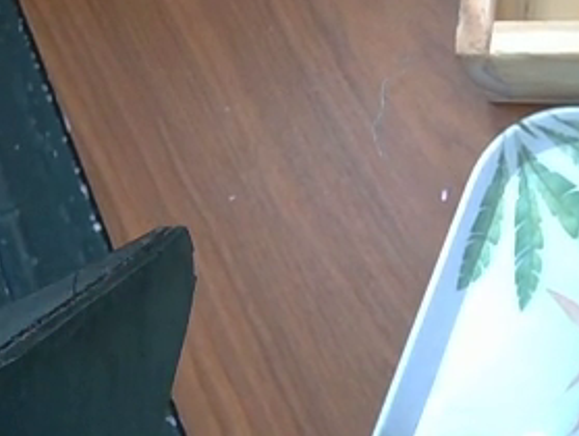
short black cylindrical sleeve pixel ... not in this picture
the leaf-patterned tray at (519, 237) camera range (cm) ... 33.7
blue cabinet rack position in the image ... can't see any blue cabinet rack
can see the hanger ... no
